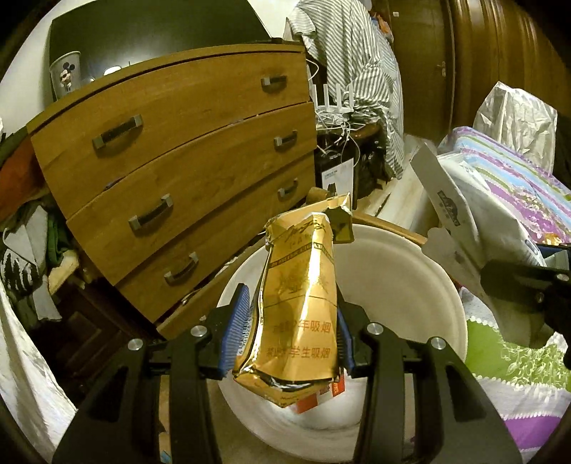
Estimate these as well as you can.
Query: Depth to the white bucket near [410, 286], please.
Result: 22.8 cm
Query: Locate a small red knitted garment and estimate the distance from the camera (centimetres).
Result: not in view
